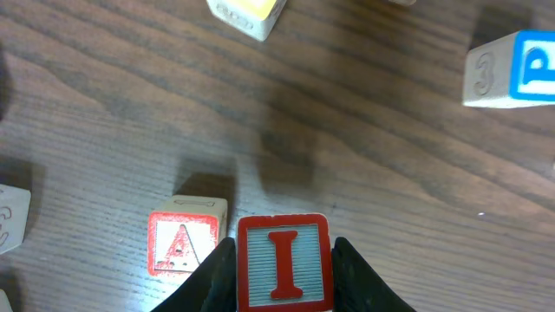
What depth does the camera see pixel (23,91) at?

About 136 millimetres

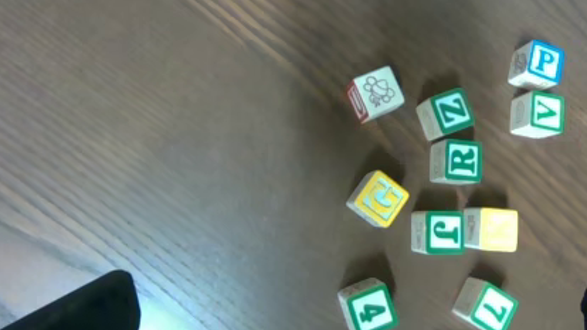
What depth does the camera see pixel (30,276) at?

About 326 millimetres

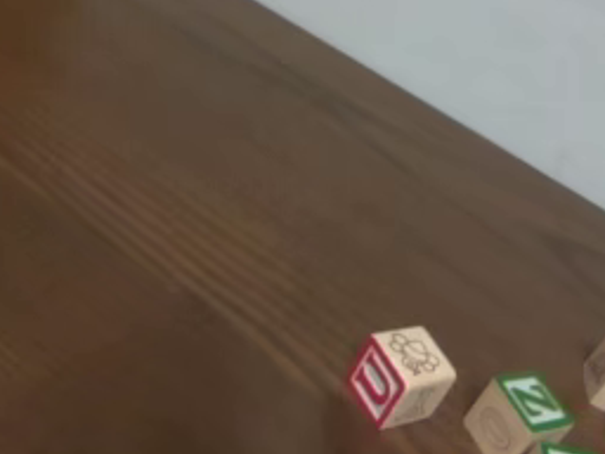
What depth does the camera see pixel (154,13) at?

About 575 millimetres

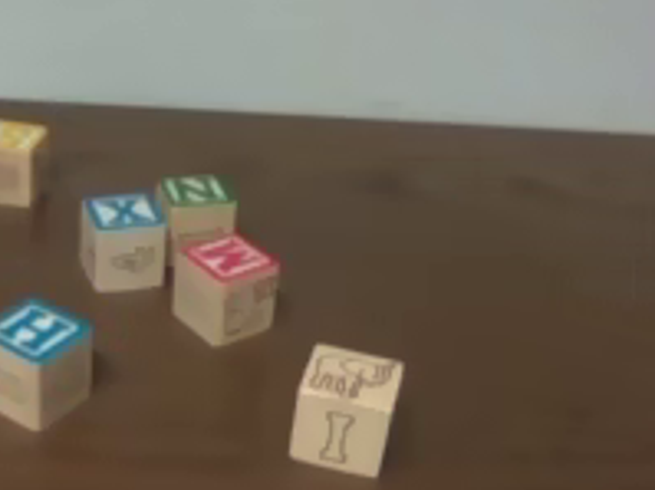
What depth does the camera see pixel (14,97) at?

About 602 millimetres

